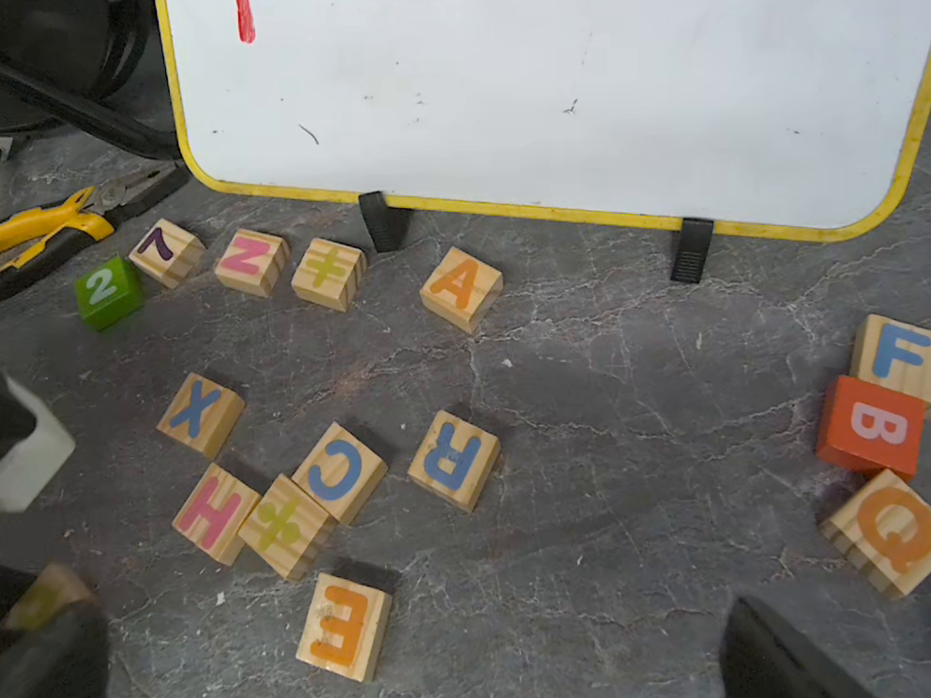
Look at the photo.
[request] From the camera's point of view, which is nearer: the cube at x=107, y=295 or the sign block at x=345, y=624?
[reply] The sign block
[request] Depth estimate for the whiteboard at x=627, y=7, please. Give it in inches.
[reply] 10.8 inches
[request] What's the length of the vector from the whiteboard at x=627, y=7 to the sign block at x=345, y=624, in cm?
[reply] 26.6 centimeters
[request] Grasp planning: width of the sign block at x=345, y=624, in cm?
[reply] 3.1 centimeters
